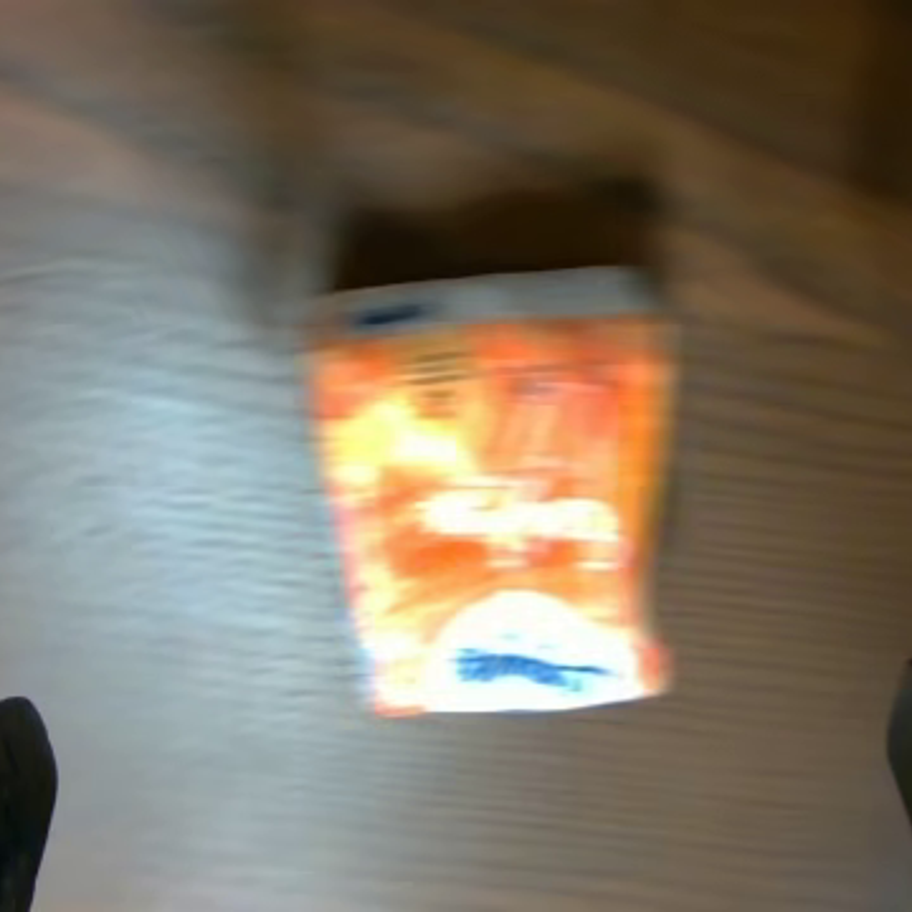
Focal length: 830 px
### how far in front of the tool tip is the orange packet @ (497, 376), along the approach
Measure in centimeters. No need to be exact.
About 4 cm

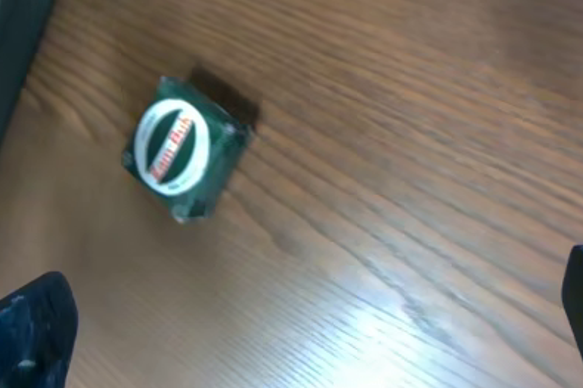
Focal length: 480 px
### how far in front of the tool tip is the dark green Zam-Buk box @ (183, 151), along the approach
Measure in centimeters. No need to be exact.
About 17 cm

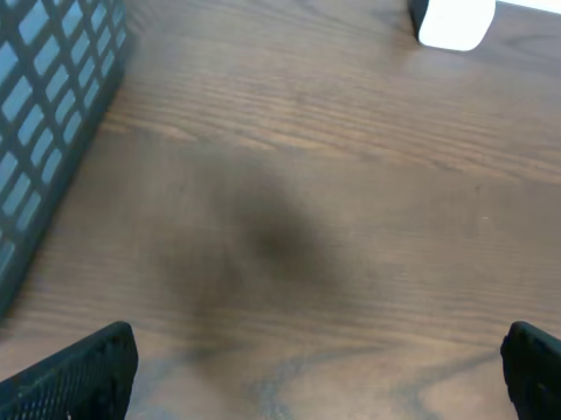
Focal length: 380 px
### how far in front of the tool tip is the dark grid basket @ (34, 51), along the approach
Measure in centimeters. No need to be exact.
About 16 cm

